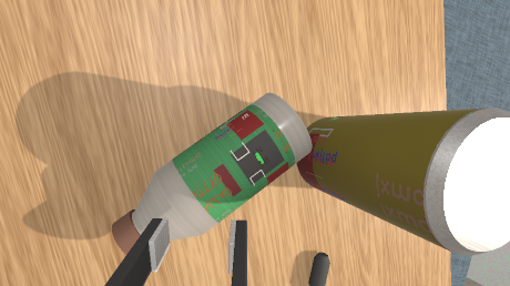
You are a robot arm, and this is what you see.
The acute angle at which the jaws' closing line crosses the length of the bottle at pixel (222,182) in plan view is 35 degrees.
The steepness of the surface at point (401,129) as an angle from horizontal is 90 degrees.
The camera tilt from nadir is 18 degrees.
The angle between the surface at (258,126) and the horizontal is 34 degrees.
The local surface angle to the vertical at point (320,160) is 0 degrees.
